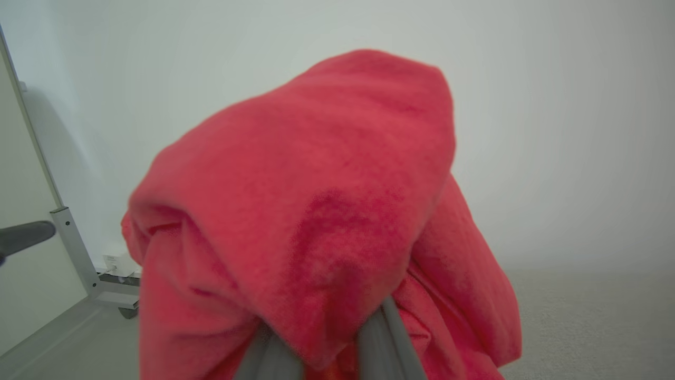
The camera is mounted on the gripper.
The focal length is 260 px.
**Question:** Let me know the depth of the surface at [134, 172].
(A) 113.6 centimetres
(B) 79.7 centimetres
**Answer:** B

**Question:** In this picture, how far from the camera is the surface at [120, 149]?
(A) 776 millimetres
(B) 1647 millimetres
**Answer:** A

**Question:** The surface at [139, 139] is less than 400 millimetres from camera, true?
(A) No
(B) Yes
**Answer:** A

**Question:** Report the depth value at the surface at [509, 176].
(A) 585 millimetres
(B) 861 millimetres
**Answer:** A

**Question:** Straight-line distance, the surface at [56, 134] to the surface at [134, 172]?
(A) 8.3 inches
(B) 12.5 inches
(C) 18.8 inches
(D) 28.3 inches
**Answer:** B

